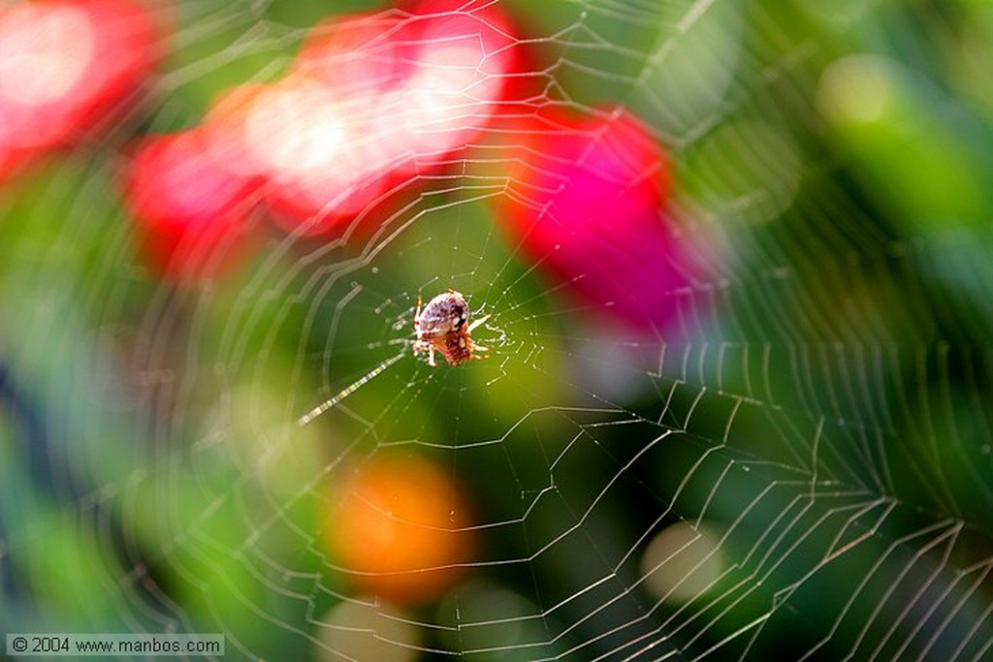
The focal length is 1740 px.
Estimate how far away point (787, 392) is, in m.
0.370
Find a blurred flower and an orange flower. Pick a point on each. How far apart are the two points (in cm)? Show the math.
Blurred flower: at (597, 213), depth ≈ 37.4 cm
Orange flower: at (400, 528), depth ≈ 35.8 cm
Offset across the image ≈ 7.8 cm
Depth offset = 37.4 − 35.8 = 1.6 cm
Straight-line distance = √(offset across the image² + depth offset²) = √(7.8² + 1.6²) = 8.0 cm
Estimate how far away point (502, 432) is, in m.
0.365
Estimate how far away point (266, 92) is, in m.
0.377
